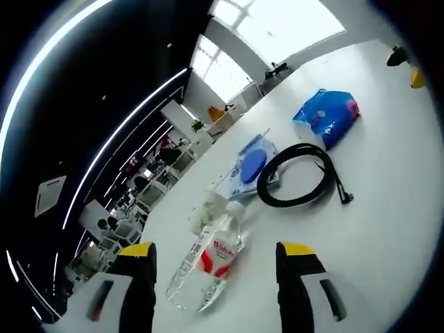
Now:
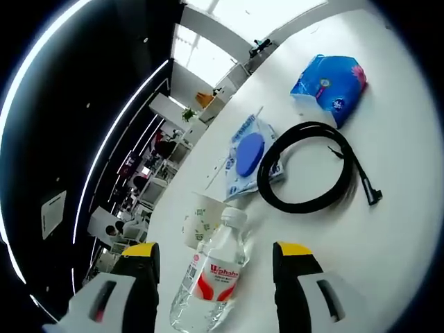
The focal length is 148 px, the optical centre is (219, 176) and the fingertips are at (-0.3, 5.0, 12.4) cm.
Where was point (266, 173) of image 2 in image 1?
[264, 179]
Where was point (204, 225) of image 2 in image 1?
[209, 216]
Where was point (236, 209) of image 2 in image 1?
[238, 203]
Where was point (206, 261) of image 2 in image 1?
[210, 238]
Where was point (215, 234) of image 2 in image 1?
[219, 220]
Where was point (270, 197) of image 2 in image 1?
[266, 197]
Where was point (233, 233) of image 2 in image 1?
[234, 221]
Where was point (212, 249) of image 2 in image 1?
[217, 229]
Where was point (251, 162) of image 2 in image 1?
[253, 172]
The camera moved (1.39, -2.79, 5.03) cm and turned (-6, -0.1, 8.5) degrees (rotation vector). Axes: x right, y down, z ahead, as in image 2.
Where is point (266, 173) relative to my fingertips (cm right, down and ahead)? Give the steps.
Same point in image 1: (264, 179)
Lens distortion: small
Without the rotation = (264, 179) rotated by (6, 0.1, -8.5) degrees = (263, 157)
Parallax in y = 157 − 173 = -16 px
Pixels from centre = 157 − 176 = -19 px
Depth = (focal length × move down − pixels from centre × move ahead) / parallax = (148 × (-2.79) − (-19) × 5.03) / (-16) = (-412.92 − (-95.57)) / (-16) = -317.35 / (-16) = 19.8 cm
Right of the camera ≈ 6.5 cm
Down from the camera ≈ -0.4 cm
From the fingertips = (right, down, depth) − fingertips = (6.5, -0.4, 19.8) − (-0.3, 5.0, 12.4) = (6.8, -5.4, 7.4) cm
Would closing now pinch that exact spot? no
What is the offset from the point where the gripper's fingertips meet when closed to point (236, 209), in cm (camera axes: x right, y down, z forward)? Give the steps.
Same point in image 1: (238, 203)
Lens distortion: small
Without the rotation = (238, 203) rotated by (6, 0.1, -8.5) degrees = (241, 184)
Parallax in y = 184 − 209 = -25 px
Pixels from centre = 184 − 176 = 8 px
Depth = (focal length × move down − pixels from centre × move ahead) / parallax = (148 × (-2.79) − 8 × 5.03) / (-25) = (-412.92 − 40.24) / (-25) = -453.16 / (-25) = 18.1 cm
Right of the camera ≈ 2.1 cm
Down from the camera ≈ 4.2 cm
From the fingertips = (right, down, depth) − fingertips = (2.1, 4.2, 18.1) − (-0.3, 5.0, 12.4) = (2.4, -0.8, 5.7) cm
Would closing now pinch that exact spot? no
